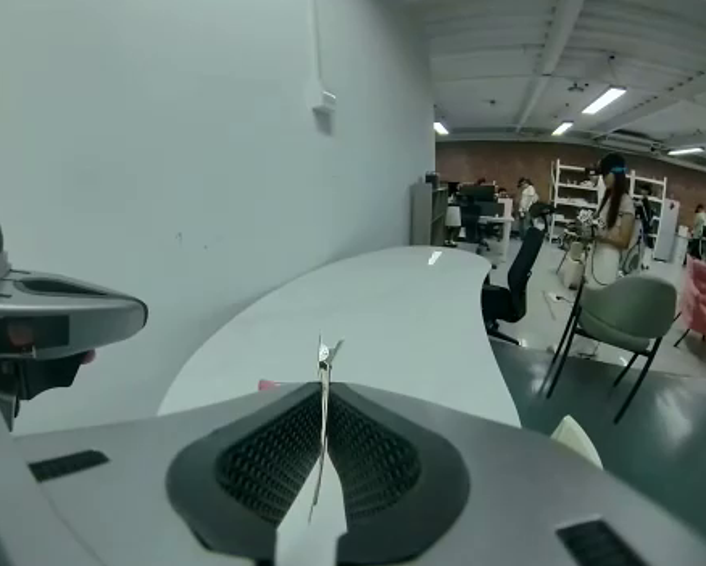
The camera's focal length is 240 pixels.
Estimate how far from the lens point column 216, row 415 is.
7.2cm.

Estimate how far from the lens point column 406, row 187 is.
159.7cm.

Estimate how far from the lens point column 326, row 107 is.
67.6cm.

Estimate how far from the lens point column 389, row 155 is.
125.9cm.

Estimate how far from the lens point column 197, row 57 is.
33.5cm.

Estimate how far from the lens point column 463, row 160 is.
483.6cm.

